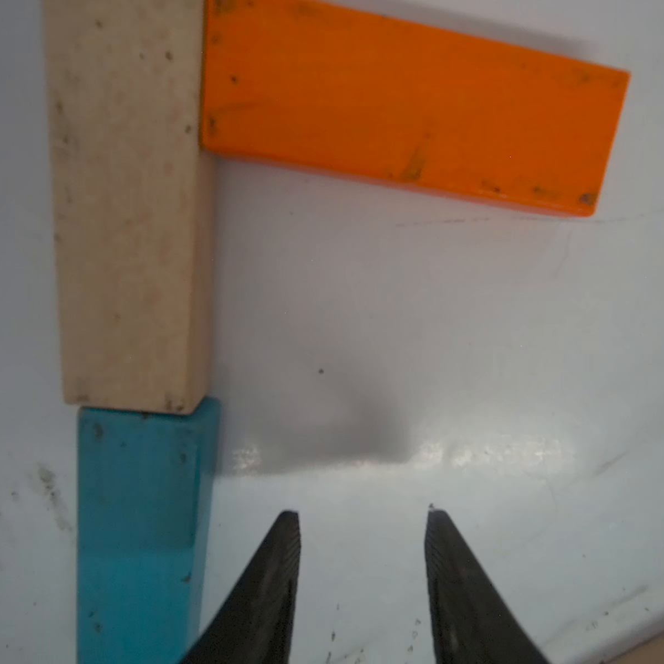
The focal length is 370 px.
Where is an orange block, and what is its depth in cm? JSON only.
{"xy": [413, 109], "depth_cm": 7.9}
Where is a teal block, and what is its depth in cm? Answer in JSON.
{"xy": [141, 535], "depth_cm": 9.6}
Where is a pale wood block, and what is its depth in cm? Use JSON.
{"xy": [131, 201], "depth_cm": 7.8}
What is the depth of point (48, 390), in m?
0.099
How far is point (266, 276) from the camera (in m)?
0.097
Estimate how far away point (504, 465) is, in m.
0.114
